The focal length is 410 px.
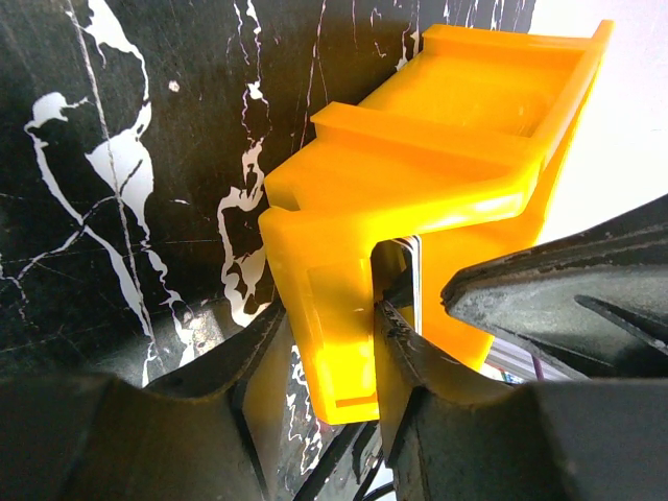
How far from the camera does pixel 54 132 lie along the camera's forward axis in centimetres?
7.9

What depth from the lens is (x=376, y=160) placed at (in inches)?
5.03

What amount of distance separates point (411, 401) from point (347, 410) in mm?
87

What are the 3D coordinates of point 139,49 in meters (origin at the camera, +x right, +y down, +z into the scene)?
(-0.042, -0.044, 0.087)

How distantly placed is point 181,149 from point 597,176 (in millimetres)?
552

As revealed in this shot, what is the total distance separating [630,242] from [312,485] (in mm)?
275

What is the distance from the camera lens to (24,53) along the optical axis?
71mm

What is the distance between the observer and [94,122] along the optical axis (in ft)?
0.28

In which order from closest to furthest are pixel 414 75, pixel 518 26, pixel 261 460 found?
pixel 261 460
pixel 414 75
pixel 518 26

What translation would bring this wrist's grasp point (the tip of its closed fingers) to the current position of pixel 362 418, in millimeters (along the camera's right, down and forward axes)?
(12, 44, 9)

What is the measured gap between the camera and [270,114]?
0.420 feet

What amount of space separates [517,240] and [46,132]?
18.8 centimetres

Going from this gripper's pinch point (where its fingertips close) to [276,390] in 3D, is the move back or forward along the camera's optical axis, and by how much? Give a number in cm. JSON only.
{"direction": "back", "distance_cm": 3.7}

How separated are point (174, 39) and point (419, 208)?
0.230 ft

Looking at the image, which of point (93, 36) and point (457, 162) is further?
point (457, 162)

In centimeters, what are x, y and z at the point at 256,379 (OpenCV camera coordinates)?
(-1.7, 2.6, 8.5)

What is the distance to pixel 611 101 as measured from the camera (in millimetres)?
451

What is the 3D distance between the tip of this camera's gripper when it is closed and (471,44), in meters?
0.13

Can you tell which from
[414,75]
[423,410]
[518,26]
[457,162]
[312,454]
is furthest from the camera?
[518,26]

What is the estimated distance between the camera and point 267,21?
11.4 cm

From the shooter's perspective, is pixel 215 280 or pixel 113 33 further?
pixel 215 280

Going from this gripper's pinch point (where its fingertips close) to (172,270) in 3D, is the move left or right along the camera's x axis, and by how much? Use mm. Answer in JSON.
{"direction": "left", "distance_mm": 45}

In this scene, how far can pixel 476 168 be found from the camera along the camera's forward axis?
111 mm

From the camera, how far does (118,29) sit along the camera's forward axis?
8.2cm

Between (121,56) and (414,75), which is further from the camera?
(414,75)

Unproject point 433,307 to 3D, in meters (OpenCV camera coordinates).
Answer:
(0.047, 0.025, 0.194)

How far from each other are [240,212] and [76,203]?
0.169 feet
